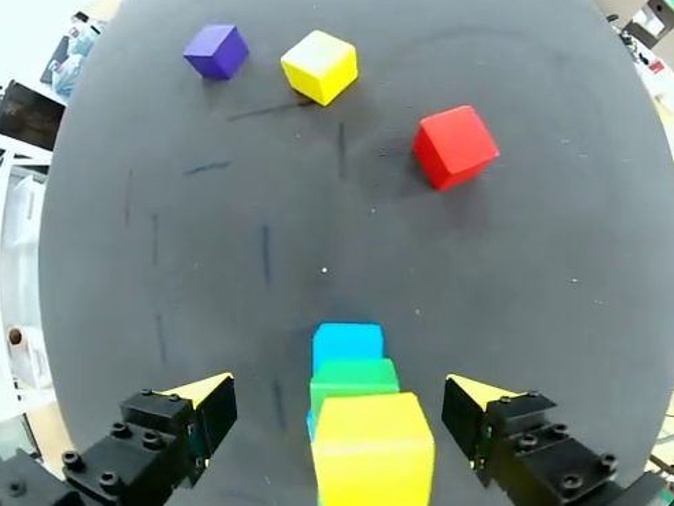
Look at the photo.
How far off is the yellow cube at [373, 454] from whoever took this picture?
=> About 2.3 inches.
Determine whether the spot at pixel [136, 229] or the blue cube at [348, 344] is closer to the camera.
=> The blue cube at [348, 344].
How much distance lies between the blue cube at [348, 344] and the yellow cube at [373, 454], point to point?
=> About 2.5 inches.
